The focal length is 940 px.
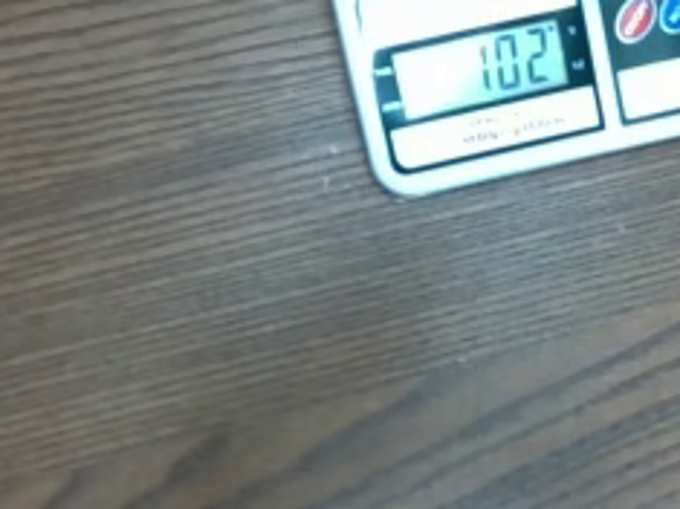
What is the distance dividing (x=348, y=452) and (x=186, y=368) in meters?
0.060

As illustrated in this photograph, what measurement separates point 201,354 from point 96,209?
5.7cm

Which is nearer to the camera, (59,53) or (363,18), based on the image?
(363,18)

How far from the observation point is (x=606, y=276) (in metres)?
0.309

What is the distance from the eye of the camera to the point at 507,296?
1.019ft

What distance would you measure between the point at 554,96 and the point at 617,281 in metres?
0.065

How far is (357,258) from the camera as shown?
0.313m

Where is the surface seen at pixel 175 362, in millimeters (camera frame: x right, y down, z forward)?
(-53, 36, 316)

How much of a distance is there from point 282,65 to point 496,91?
0.230ft

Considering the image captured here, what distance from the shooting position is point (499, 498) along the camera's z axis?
1.018 feet

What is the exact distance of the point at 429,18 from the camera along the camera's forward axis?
29.4 cm

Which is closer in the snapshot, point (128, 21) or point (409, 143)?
point (409, 143)

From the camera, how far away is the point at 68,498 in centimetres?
31.8

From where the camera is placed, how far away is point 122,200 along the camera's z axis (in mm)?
318

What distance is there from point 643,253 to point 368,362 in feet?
0.327

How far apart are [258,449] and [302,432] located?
1.5 centimetres

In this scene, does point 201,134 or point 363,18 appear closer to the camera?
point 363,18

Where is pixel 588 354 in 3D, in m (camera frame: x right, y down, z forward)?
(0.084, 0.034, 0.309)

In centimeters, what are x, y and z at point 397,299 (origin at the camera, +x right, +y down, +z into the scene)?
(2.0, 1.5, 31.3)

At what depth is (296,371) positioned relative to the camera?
0.314 m

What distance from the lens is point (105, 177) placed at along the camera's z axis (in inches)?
12.52
